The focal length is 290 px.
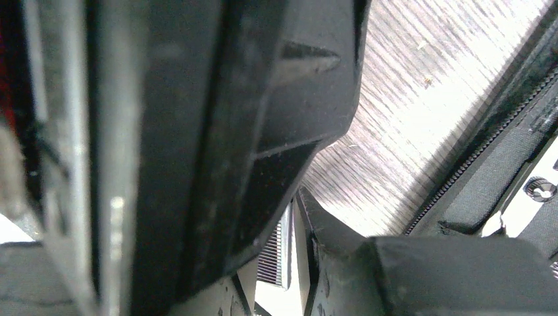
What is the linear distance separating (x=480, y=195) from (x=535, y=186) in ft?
0.061

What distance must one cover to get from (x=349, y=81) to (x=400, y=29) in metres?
0.057

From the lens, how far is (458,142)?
0.401 ft

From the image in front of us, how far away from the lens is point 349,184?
0.469ft

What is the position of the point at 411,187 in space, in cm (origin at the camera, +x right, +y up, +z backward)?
(6.3, -1.4, -13.6)

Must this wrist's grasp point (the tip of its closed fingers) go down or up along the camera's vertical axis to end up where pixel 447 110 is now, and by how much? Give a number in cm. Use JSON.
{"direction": "up", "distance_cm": 3.7}

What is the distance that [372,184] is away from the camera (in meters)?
0.140

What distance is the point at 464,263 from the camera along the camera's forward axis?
3.2 centimetres

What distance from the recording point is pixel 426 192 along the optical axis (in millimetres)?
135

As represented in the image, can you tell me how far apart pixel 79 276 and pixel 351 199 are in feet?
0.424

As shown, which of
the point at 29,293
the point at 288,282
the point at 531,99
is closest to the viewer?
the point at 29,293

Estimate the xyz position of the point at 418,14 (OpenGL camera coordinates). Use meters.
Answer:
(0.052, 0.055, -0.107)

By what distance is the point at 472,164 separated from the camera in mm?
112

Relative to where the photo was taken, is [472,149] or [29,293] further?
[472,149]

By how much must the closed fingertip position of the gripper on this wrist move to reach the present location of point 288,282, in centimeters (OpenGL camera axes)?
(0.8, -6.2, -3.1)

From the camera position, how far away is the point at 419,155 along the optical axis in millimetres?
128

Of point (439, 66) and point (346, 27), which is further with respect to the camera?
point (439, 66)

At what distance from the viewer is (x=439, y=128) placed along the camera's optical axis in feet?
0.399

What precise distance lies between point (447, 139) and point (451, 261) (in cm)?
10.7

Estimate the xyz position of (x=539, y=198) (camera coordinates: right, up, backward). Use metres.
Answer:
(0.099, -0.015, -0.107)

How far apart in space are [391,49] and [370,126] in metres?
0.033

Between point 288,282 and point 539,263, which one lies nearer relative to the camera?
point 539,263

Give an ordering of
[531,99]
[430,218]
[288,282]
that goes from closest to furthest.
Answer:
[531,99] < [430,218] < [288,282]

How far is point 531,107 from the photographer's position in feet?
0.338

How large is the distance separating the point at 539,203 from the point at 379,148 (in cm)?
6.4

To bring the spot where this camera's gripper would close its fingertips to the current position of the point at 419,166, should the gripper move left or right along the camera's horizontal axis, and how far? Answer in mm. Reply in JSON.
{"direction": "right", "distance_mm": 67}

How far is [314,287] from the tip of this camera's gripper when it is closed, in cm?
8.0
